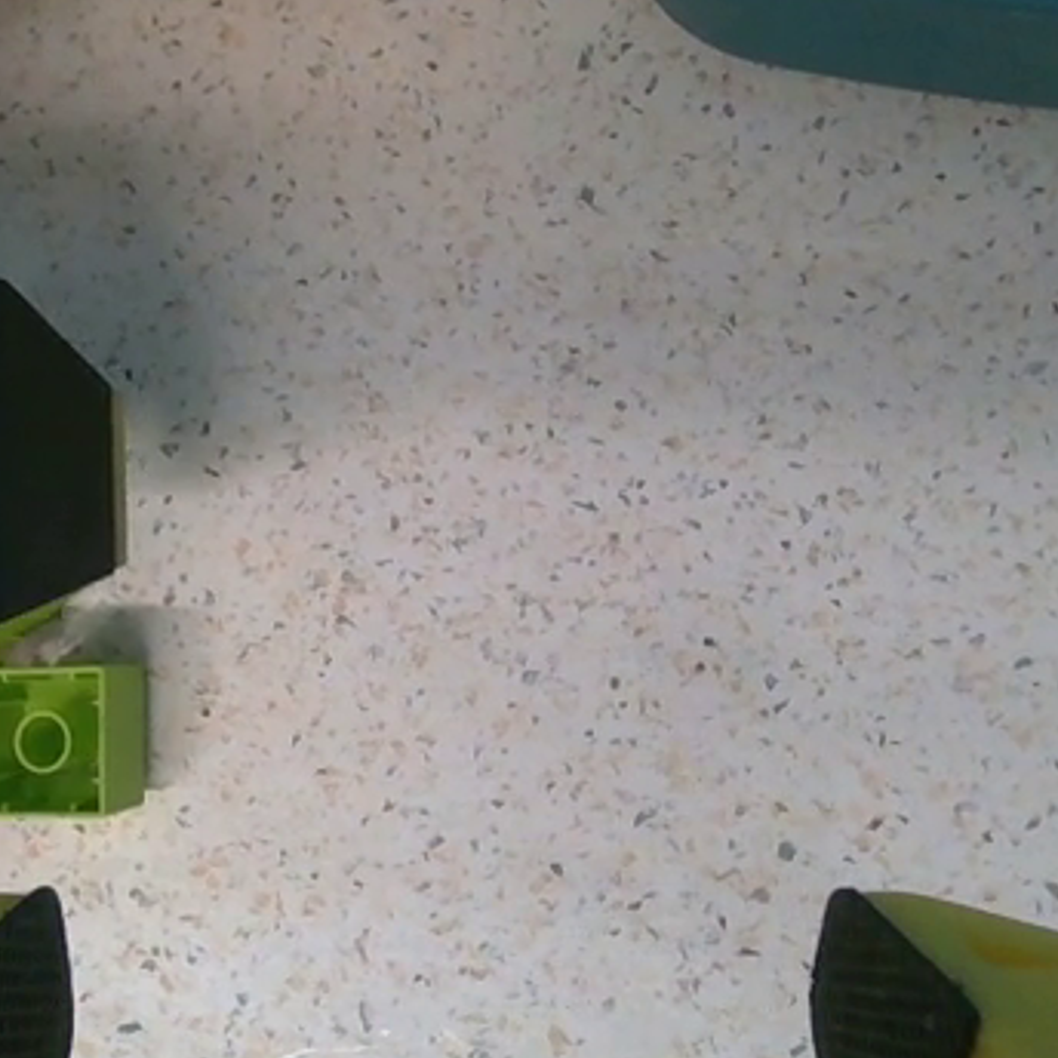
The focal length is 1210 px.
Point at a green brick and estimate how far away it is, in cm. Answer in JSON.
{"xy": [59, 739], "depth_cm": 25.8}
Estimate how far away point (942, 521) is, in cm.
24.1
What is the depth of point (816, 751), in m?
0.242
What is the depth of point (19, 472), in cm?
19.5
